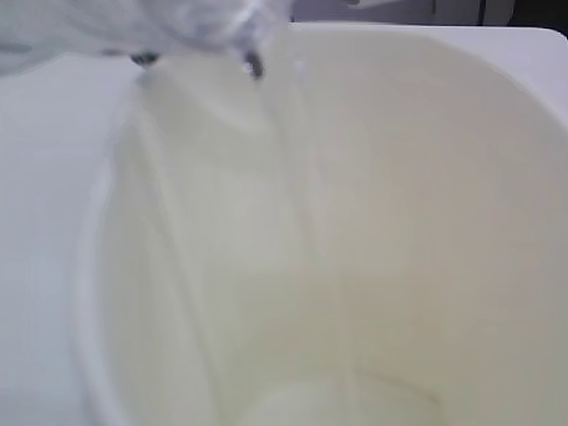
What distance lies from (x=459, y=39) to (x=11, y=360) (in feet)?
1.58

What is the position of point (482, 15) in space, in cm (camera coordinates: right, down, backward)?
(44.6, -44.3, -135.9)

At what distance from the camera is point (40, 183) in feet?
1.57

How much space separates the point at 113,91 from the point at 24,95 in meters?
0.09

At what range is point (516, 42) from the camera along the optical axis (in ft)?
1.90

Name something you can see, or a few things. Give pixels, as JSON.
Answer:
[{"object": "cup", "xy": [454, 267]}]

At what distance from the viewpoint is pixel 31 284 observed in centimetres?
39.2

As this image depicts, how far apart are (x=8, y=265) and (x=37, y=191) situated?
0.08 metres

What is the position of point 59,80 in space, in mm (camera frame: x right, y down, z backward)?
(-216, -128, -615)

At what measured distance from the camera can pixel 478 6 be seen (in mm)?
1384

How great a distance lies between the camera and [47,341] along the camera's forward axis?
1.161ft

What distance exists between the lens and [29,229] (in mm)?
437

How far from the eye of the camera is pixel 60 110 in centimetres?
56.8

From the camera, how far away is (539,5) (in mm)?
1151
